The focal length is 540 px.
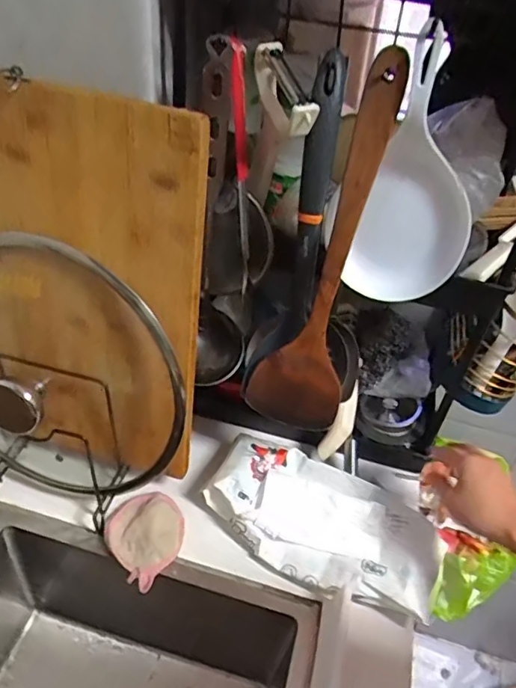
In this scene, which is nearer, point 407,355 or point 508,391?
point 508,391

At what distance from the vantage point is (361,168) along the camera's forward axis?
46.3 centimetres

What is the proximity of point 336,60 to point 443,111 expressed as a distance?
0.18 meters

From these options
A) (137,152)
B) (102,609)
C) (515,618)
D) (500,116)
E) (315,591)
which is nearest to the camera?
(137,152)

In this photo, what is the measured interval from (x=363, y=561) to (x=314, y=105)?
0.47 meters

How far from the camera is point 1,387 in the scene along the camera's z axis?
19.83 inches

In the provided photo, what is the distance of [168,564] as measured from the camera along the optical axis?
1.995ft

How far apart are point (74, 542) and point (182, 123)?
1.601 feet

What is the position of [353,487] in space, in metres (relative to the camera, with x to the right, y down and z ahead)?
(0.117, 0.177, 0.665)

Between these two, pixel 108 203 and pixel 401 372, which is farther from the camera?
pixel 401 372

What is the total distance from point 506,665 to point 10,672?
1.13m

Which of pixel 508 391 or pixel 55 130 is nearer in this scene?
pixel 55 130

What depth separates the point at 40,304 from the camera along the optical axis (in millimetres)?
538

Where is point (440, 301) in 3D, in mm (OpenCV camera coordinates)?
(191, -45, 567)

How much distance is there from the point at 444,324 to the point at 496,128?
0.28 metres

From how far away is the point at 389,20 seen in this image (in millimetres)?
506

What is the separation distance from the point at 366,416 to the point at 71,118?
1.646 feet

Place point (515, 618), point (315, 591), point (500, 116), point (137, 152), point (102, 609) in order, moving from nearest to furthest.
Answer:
1. point (137, 152)
2. point (500, 116)
3. point (315, 591)
4. point (102, 609)
5. point (515, 618)

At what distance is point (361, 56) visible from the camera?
0.57 m

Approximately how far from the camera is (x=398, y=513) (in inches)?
24.78

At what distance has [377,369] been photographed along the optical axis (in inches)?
29.53

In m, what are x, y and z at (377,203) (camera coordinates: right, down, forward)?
(0.112, -0.131, 0.508)

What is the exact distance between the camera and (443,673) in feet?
4.14
